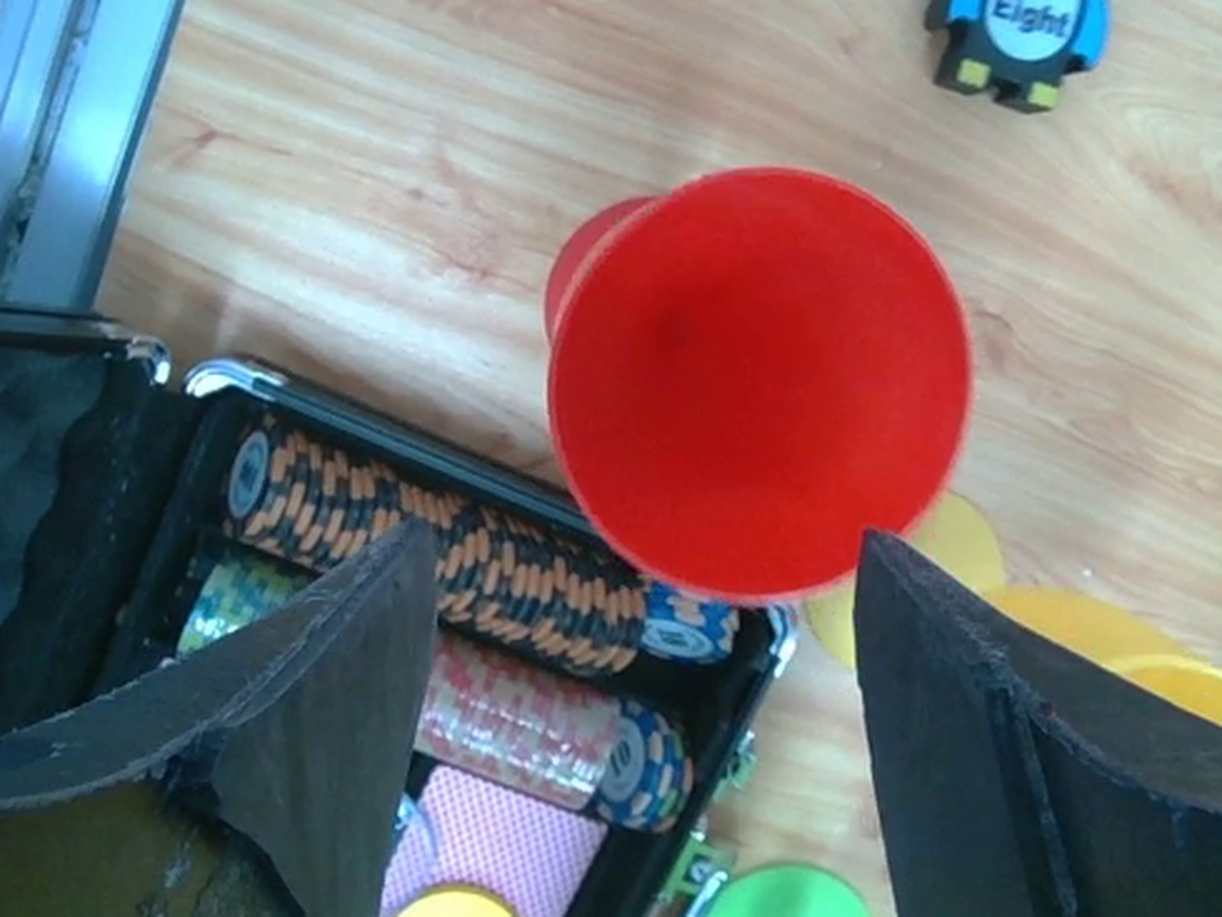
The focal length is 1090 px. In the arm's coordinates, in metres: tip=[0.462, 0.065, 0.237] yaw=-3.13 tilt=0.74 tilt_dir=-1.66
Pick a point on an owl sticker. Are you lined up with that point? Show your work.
Owl sticker: at (1018, 8)
Where the gripper would land, going straight down: (613, 462)
Error right in the image ≈ 0.136 m
Error up in the image ≈ 0.118 m
Image right, in the arm's axes = (cos(yaw), sin(yaw)) = (cos(-3.13), sin(-3.13)) = (-1.000, -0.012)
Image up, in the arm's axes = (-sin(yaw), cos(yaw)) = (0.012, -1.000)
Move = error right × image right + error up × image up = 0.136 × (-1.000, -0.012) + 0.118 × (0.012, -1.000) = (-0.135, -0.120) m
Target = tip + move = (0.462, 0.065) + (-0.135, -0.120) = (0.327, -0.055) m
Length of the move = √((-0.135)² + (-0.120)²) = 0.181 m
Lined up (within 0.02 m)? 0.181 ≥ 0.02, so no
